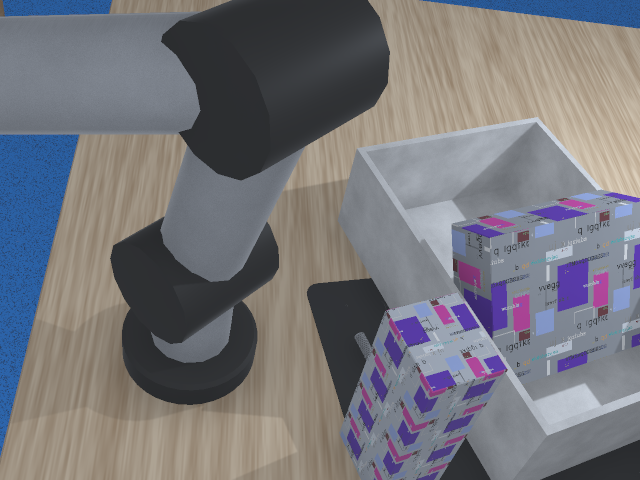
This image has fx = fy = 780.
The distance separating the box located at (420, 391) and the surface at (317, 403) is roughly 0.217m.
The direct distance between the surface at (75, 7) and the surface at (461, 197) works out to 1.698m.
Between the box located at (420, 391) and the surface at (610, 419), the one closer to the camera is the box located at (420, 391).
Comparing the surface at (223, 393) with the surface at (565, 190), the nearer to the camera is the surface at (223, 393).
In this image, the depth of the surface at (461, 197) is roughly 1.034m.
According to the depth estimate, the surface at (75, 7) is 2.314m from the camera.
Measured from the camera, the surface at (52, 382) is 0.757m away.
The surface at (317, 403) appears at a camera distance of 0.791m.
